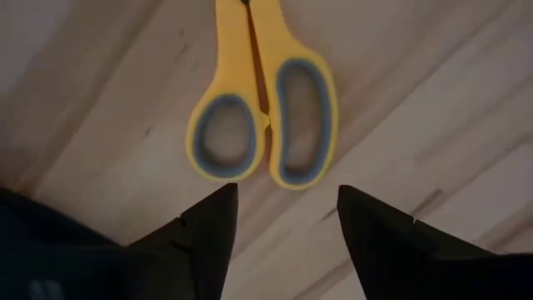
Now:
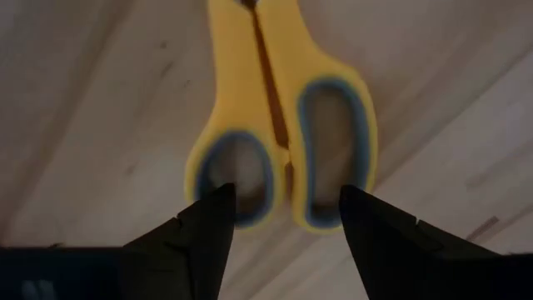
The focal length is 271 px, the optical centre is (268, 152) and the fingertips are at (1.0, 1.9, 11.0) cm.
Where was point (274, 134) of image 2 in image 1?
[258, 103]
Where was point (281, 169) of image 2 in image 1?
[262, 130]
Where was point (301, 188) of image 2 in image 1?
[276, 148]
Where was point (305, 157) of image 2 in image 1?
[280, 121]
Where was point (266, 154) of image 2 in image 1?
[251, 116]
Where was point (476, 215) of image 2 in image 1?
[423, 187]
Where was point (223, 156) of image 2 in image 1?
[217, 119]
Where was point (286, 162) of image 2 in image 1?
[266, 124]
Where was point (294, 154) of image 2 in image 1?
[272, 119]
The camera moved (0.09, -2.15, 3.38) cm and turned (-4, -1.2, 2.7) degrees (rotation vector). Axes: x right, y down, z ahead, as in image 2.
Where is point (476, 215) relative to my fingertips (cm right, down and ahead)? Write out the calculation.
Same point in image 1: (423, 187)
Lens distortion: small
Without the rotation = (423, 187) rotated by (4, 1.2, -2.7) degrees = (431, 161)
Disparity in y = 161 - 215 = -54 px
Pixels from centre = 161 - 152 = 9 px
Depth = (focal length · move down - pixels from centre · move ahead) / disparity = (271 · (-2.15) - 9 · 3.38) / (-54) = (-582.65 - 30.42) / (-54) = -613.07 / (-54) = 11.4 cm
Right of the camera ≈ 8.9 cm
Down from the camera ≈ 2.7 cm
Offset = (right, down, depth) - fingertips = (8.9, 2.7, 11.4) - (1.0, 1.9, 11.0) = (7.9, 0.8, 0.4) cm
If I closed now, would that point be between the fingertips? no
